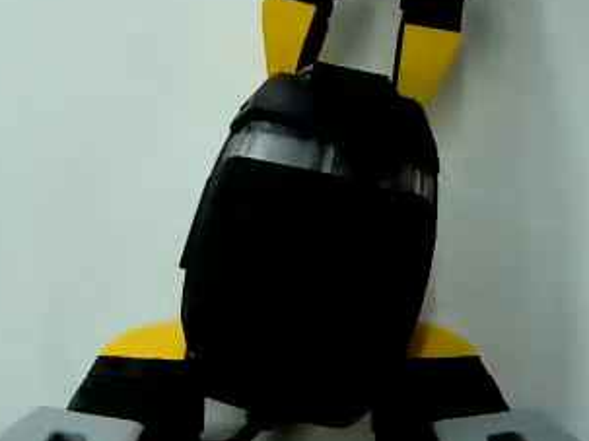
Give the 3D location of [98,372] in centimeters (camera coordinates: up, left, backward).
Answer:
(-3.7, 4.4, -8.3)

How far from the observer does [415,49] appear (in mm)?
136

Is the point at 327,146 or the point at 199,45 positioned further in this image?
the point at 199,45

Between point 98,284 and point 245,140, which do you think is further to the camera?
point 98,284

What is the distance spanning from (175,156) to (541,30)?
0.21 metres

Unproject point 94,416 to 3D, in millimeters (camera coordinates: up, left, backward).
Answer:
(-40, 38, -67)

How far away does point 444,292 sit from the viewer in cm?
15.8

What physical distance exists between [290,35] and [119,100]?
87 millimetres

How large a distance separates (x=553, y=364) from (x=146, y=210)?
0.610 feet

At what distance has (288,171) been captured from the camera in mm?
62

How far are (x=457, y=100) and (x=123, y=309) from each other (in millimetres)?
169

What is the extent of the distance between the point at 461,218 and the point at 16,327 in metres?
0.19

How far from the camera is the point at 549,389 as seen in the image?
0.477ft

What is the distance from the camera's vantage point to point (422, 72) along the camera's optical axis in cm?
14.0

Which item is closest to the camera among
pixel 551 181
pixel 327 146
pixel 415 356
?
pixel 327 146

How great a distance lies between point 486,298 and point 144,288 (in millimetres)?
136

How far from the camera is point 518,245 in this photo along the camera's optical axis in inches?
6.33

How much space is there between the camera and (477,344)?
15.2 centimetres

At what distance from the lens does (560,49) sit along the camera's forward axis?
0.590 ft

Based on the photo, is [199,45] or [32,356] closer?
[32,356]

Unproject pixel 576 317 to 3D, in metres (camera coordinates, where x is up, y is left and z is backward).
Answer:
(-0.051, -0.125, -0.152)

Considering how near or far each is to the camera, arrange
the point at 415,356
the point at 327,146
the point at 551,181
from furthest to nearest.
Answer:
the point at 551,181
the point at 415,356
the point at 327,146

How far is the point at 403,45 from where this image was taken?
13.6cm
